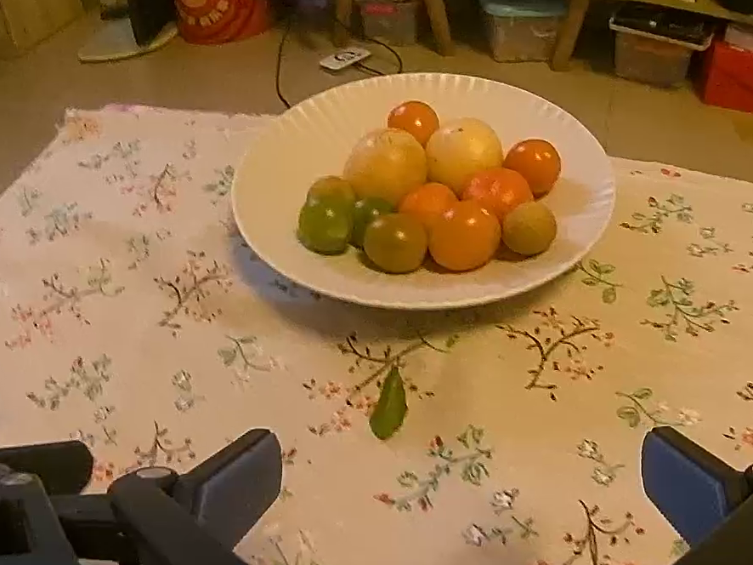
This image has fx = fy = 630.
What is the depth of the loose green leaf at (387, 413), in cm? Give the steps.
Physical size ≈ 3.1 cm
Endpoints: (378, 437), (402, 376)
Size in the image = sqrt((402 - 378)^2 + (437 - 376)^2) = 66 px
Distance = focal length * physical size / size in the image = 630 * 3.1 / 66 = 29.6 cm
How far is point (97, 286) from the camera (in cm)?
33.1
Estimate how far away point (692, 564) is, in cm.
6.6
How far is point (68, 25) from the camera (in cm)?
146.8
